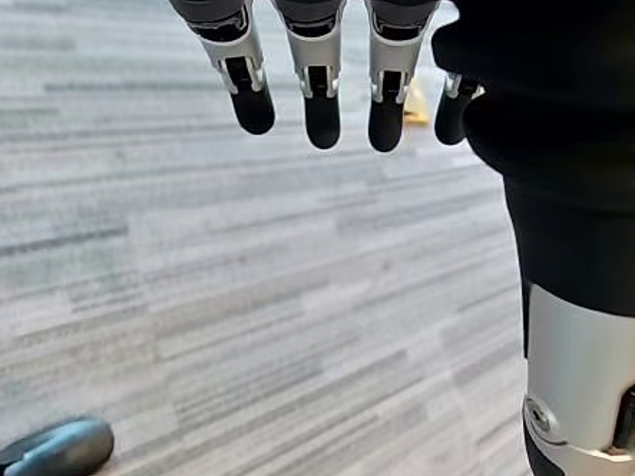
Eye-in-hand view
Operator: How far into the scene is point column 106, row 48, counting from the camera? [cm] Tell me briefly.
Robot: From the lens, point column 106, row 48 is about 63.6 cm away.
Operator: How far into the scene is point column 212, row 462, counting from the camera? [cm] Tell me briefly.
Robot: From the lens, point column 212, row 462 is about 58.7 cm away.
Operator: How far into the scene is point column 214, row 121, counting from the camera? [cm] Tell me briefly.
Robot: From the lens, point column 214, row 121 is about 68.4 cm away.
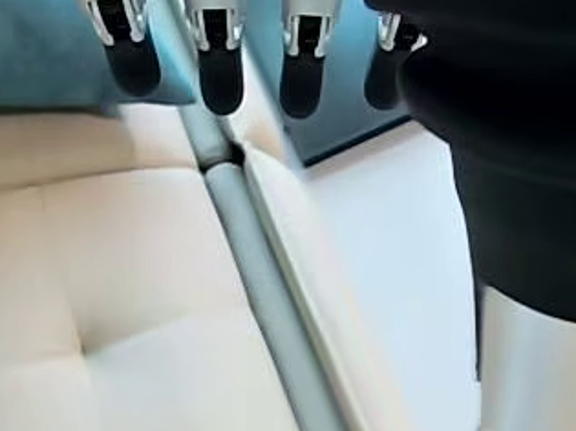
Operator: How far into the scene is point column 218, row 161, counting from the camera? [cm] Tell me briefly.
Robot: From the lens, point column 218, row 161 is about 72.4 cm away.
Operator: How far into the scene is point column 119, row 358, counting from the camera? [cm] Tell me briefly.
Robot: From the lens, point column 119, row 358 is about 54.3 cm away.
Operator: How far into the scene is point column 42, row 53, counting from the camera? [cm] Tell me briefly.
Robot: From the lens, point column 42, row 53 is about 53.8 cm away.
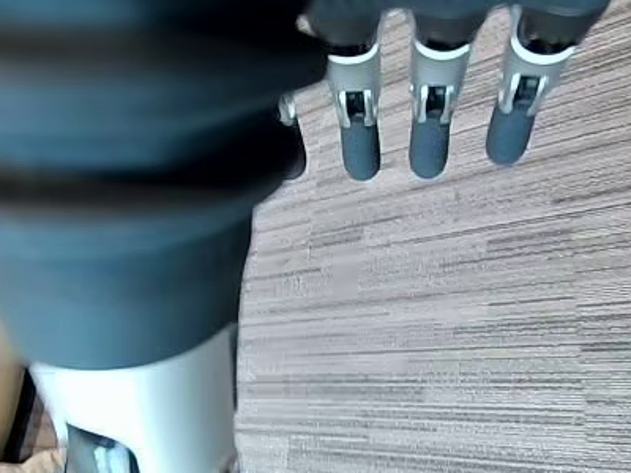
Operator: How far into the scene is point column 120, row 0, counting from the camera? [cm] Tell me briefly.
Robot: From the lens, point column 120, row 0 is about 4.2 cm away.
Operator: How far into the scene is point column 2, row 43, counting from the camera? [cm] Tell me briefly.
Robot: From the lens, point column 2, row 43 is about 4.1 cm away.
Operator: How far into the scene is point column 324, row 341, counting from the camera? [cm] Tell me briefly.
Robot: From the lens, point column 324, row 341 is about 77.7 cm away.
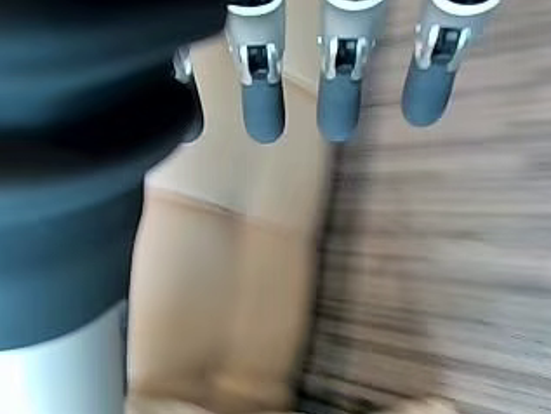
Operator: How far into the scene is point column 504, row 353, counting from the camera? [cm] Tell me briefly.
Robot: From the lens, point column 504, row 353 is about 61.5 cm away.
Operator: How far into the scene is point column 529, row 119, counting from the camera? [cm] Tell me briefly.
Robot: From the lens, point column 529, row 119 is about 65.8 cm away.
Operator: How far into the scene is point column 315, row 240, counting from the camera? [cm] Tell me briefly.
Robot: From the lens, point column 315, row 240 is about 77.7 cm away.
